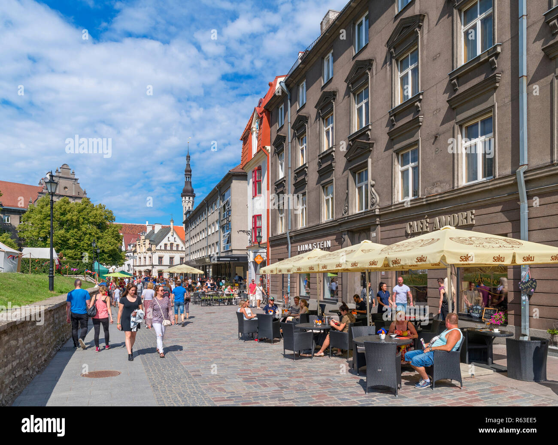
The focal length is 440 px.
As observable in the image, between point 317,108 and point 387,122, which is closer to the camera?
point 387,122

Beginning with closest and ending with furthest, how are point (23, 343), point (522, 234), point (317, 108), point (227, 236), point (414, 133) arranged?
point (23, 343) → point (522, 234) → point (414, 133) → point (317, 108) → point (227, 236)

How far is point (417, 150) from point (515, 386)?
10.00 meters

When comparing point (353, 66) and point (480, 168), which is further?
point (353, 66)

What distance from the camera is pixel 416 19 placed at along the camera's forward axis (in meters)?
15.8

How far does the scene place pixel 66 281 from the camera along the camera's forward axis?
25641 millimetres

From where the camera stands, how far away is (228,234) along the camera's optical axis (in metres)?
48.4

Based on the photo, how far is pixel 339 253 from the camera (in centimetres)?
1230

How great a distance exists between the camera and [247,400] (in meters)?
6.91

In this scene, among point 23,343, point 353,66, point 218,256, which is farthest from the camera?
point 218,256

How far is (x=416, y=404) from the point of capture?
6.67 meters

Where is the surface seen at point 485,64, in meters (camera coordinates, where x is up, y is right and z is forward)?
(4.56, 5.95, 12.78)

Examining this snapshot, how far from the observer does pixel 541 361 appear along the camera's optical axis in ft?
25.7

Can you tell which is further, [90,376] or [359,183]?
[359,183]

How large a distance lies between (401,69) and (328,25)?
35.2 ft

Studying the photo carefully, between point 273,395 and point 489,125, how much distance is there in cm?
1011

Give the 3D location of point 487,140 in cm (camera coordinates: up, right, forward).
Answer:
(238, 607, 1287)

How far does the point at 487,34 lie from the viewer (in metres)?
13.0

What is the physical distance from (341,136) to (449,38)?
8292 mm

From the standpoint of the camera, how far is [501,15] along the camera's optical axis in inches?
481

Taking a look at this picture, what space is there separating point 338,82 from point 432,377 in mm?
18126

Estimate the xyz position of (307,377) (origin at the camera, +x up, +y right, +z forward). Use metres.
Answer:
(-3.01, 0.54, 8.58)
